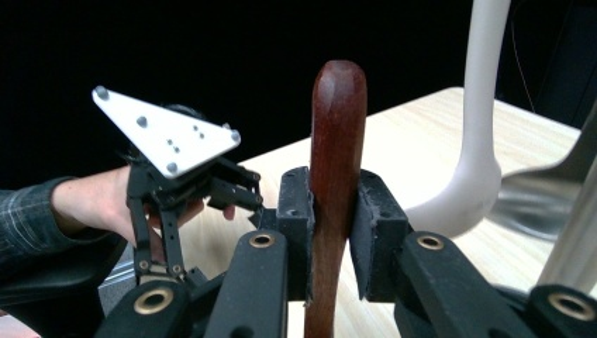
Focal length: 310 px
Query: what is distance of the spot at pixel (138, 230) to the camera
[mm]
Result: roughly 220 mm
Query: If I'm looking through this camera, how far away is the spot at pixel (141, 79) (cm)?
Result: roughly 92.1 cm
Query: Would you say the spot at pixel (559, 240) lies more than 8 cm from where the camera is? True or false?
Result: true
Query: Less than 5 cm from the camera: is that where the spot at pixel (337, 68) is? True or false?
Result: false
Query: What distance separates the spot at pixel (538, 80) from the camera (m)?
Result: roughly 1.163 m
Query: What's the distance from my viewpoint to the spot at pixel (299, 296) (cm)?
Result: roughly 7.9 cm
